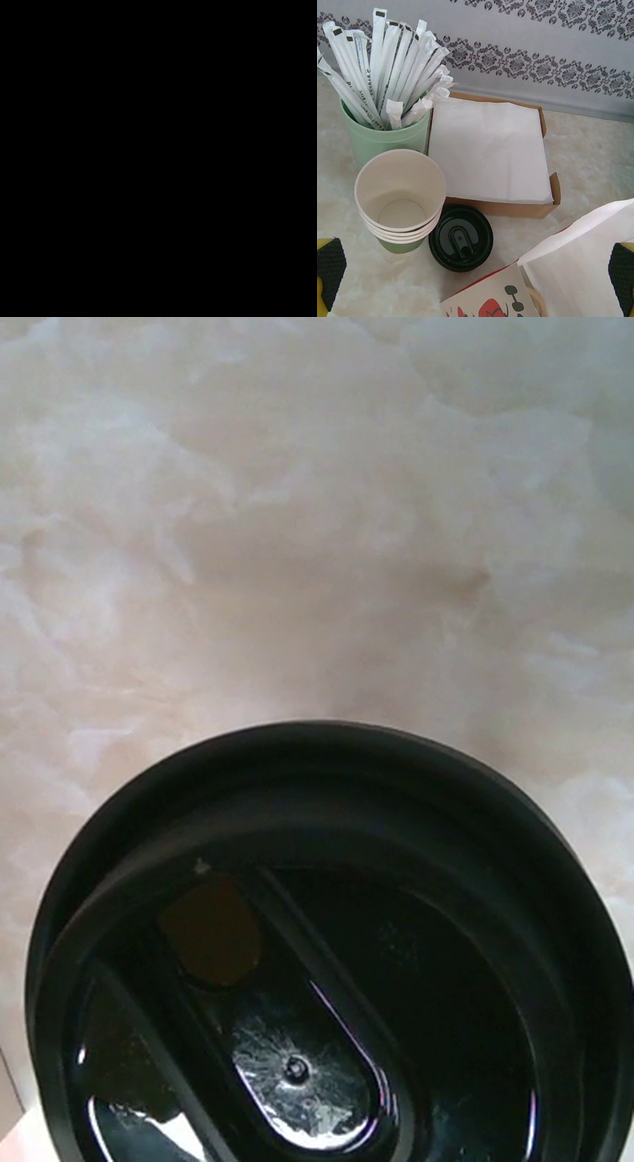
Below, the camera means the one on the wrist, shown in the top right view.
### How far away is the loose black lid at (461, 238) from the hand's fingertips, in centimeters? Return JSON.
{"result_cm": 30.9}

